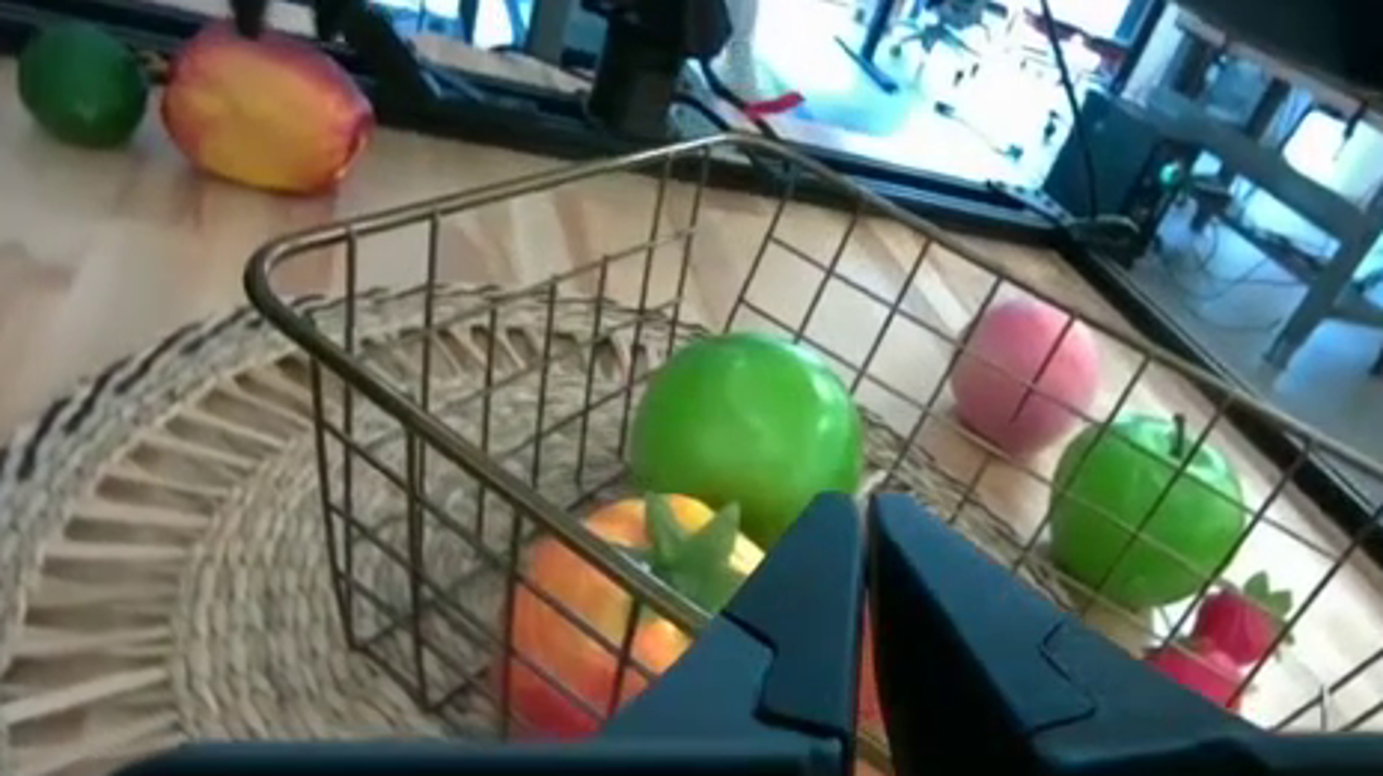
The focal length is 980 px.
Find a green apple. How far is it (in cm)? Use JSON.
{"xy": [1143, 486], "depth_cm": 39.7}
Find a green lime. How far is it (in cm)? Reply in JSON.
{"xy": [78, 69], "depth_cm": 43.6}
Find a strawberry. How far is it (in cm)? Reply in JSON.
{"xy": [1244, 610], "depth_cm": 40.7}
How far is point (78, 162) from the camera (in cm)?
44.5
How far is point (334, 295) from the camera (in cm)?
42.9
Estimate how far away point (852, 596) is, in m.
0.080
